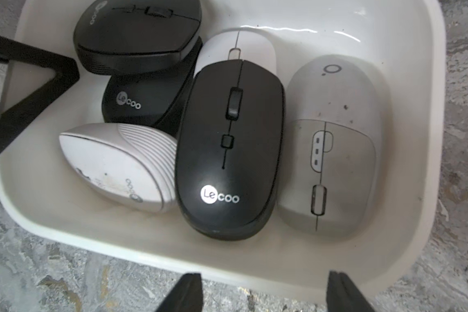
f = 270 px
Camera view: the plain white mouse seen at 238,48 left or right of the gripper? Left
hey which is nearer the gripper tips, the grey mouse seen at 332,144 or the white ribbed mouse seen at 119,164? The grey mouse
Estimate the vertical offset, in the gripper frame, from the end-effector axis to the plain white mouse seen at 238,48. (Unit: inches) 2.0 in up
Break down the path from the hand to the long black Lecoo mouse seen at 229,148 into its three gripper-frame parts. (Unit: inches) 1.0 in to the left / 0.5 in up / 2.7 in forward
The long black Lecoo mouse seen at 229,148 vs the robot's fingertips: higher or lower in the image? Higher
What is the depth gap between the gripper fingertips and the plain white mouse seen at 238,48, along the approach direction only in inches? 5.0 in
